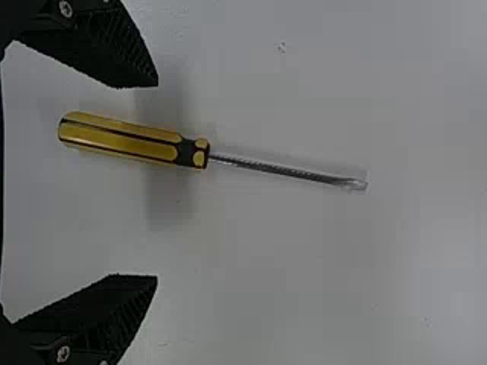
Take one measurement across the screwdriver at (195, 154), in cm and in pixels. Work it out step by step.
Physical size ≈ 18.1 cm
Edge pixels: (60, 126), (364, 191)
Apparent size = √((364 − 60)² + (191 − 126)²) = 311 px
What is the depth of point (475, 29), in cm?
21.5
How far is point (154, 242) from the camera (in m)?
0.21
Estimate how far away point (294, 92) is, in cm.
20.5
